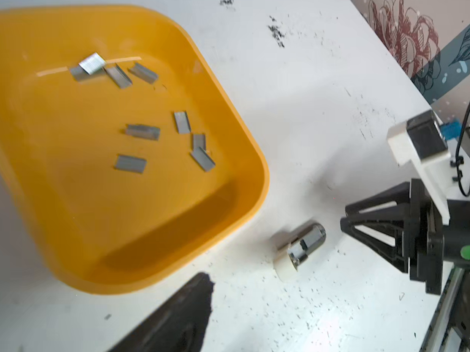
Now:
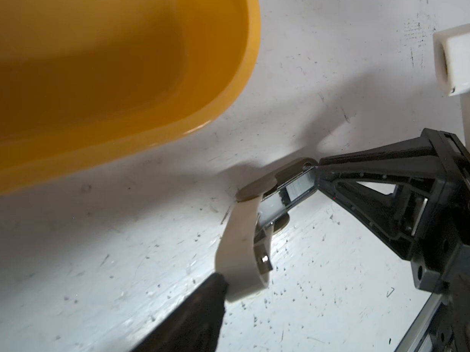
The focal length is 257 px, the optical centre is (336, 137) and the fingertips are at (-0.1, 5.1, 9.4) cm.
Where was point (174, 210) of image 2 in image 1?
[249, 266]
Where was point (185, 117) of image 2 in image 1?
[241, 217]
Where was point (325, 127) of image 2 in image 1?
[319, 198]
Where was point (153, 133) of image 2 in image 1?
[229, 229]
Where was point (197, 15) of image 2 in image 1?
[239, 169]
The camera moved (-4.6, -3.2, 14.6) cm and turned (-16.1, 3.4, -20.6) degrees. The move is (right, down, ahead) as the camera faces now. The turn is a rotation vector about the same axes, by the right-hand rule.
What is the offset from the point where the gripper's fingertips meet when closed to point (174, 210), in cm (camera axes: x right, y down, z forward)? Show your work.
Match in image 1: (249, 266)
Lens distortion: small, but non-square pixels can throw off triangulation
Depth ~ 14.4 cm
Right of the camera ~ -9.1 cm
Down from the camera ~ 3.8 cm
Offset = (right, down, depth) - fingertips = (-9.1, 3.8, 14.4) - (-0.1, 5.1, 9.4) = (-9.0, -1.3, 5.0) cm
Between the fingers? no
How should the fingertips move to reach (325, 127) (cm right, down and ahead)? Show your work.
Match in image 1: (319, 198)
Lens distortion: small, but non-square pixels can throw off triangulation
Depth ~ 21.5 cm
Right of the camera = (x - centre x) * depth / focal length = (325 - 336) * 21.5 / 257 = -0.9 cm
Down from the camera = (y - centre y) * depth / focal length = (127 - 137) * 21.5 / 257 = -0.8 cm
Offset = (right, down, depth) - fingertips = (-0.9, -0.8, 21.5) - (-0.1, 5.1, 9.4) = (-0.8, -5.9, 12.1) cm
Between the fingers? no
